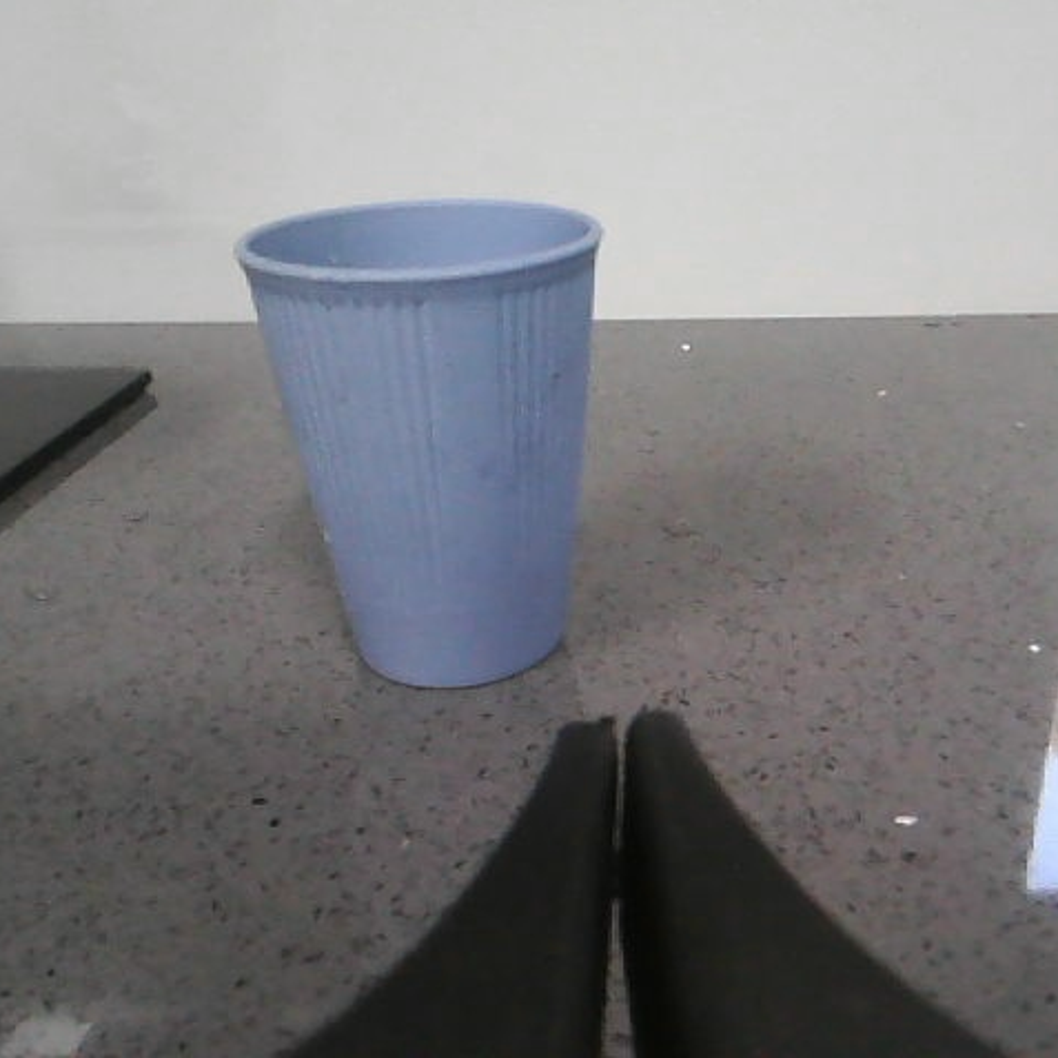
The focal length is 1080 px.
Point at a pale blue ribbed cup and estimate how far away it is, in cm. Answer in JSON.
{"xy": [424, 438], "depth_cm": 23.4}
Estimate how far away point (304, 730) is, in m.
0.258
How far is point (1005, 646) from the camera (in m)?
0.285
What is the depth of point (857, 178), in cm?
54.5
